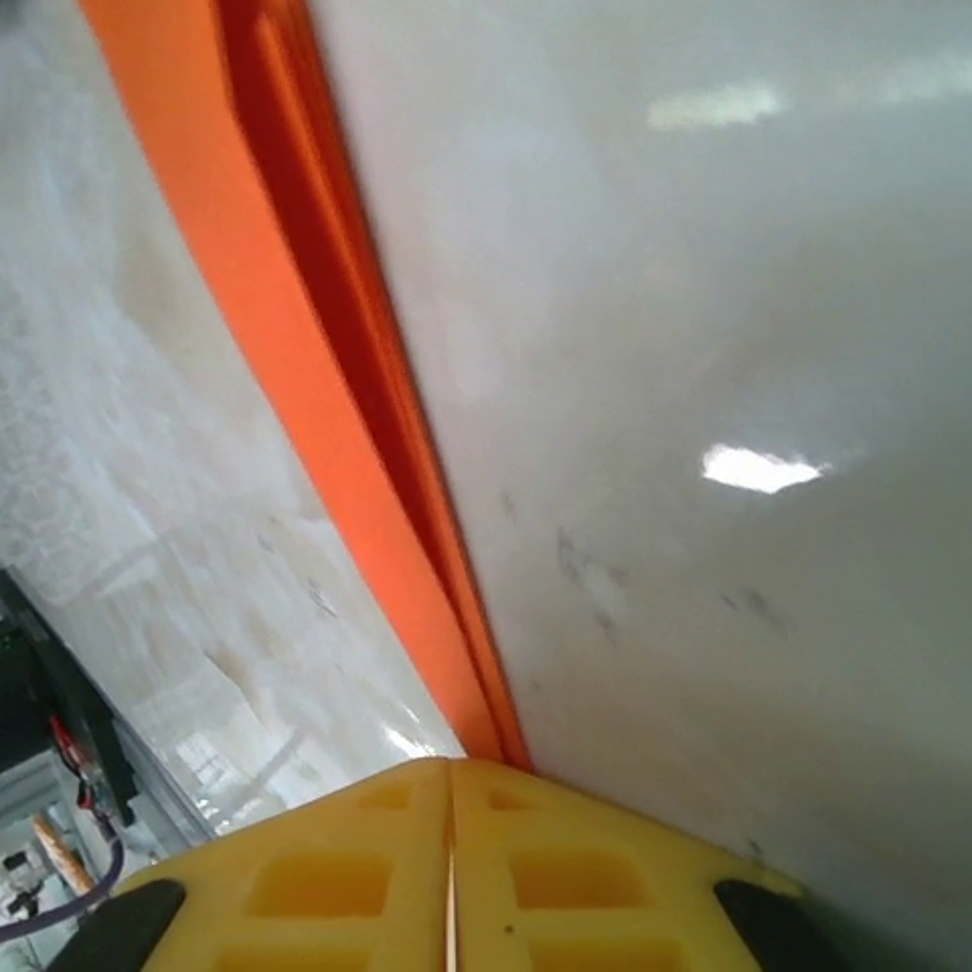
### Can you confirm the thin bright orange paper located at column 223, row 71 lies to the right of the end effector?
No

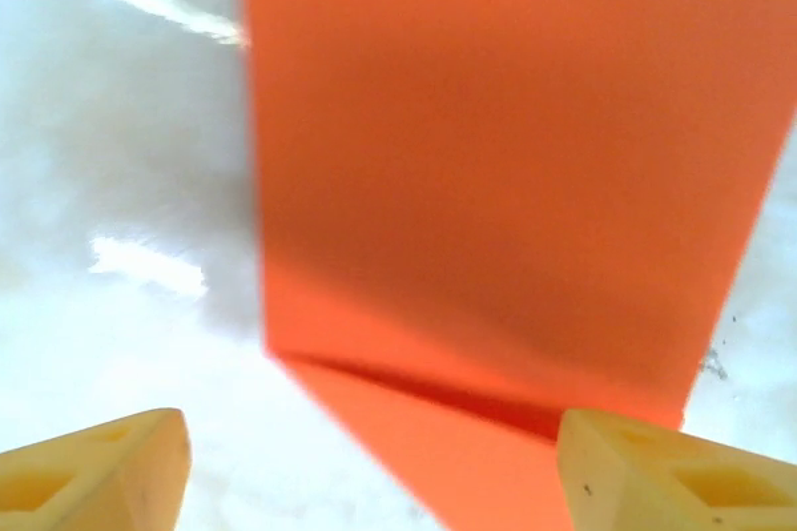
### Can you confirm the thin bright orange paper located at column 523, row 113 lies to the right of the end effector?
Yes

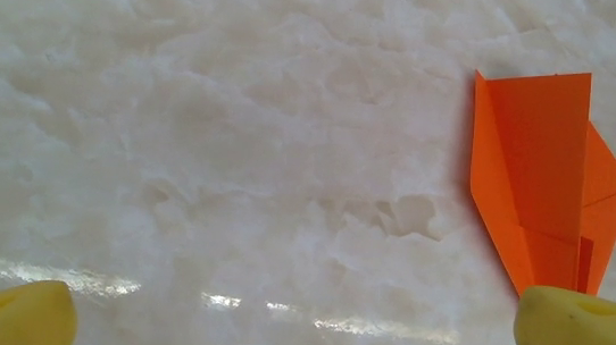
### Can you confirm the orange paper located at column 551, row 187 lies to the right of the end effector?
Yes

